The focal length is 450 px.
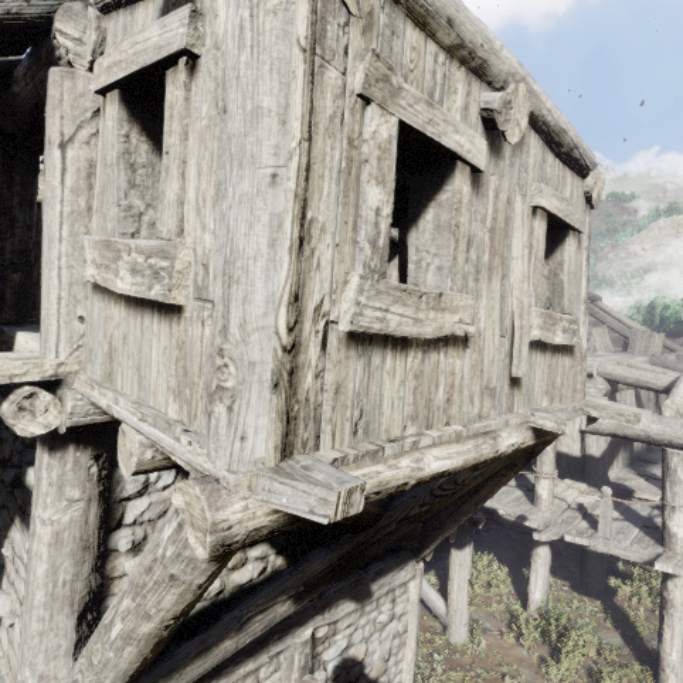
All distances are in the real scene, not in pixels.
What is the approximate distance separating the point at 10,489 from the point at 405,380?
12.7 feet

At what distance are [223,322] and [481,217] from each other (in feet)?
7.60

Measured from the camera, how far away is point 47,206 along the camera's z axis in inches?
133

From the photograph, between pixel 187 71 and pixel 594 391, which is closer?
pixel 187 71

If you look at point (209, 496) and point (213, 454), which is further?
point (213, 454)

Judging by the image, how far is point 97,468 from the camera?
3.55 m

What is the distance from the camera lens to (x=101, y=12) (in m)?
3.41

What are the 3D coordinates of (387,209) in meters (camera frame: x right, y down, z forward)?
(0.26, -0.75, 2.55)

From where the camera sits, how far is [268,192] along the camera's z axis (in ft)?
6.53

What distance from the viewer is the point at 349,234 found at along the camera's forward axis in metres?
2.42

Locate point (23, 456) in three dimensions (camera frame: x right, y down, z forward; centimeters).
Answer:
(-281, 102, 409)

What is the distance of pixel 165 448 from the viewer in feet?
7.58

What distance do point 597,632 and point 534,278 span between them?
9364 mm

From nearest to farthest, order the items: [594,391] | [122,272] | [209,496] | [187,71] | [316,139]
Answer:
1. [209,496]
2. [316,139]
3. [187,71]
4. [122,272]
5. [594,391]

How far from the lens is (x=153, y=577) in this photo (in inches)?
93.8

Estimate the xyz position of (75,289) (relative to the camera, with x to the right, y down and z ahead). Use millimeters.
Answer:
(-1947, -378, 3384)

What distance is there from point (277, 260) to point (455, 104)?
6.52ft

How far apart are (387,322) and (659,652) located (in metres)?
9.74

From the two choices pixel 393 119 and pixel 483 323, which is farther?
pixel 483 323

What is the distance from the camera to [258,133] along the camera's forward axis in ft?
6.52

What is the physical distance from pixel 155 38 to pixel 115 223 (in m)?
1.15

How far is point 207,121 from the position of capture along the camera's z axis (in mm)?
2321

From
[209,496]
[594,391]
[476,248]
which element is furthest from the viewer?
[594,391]
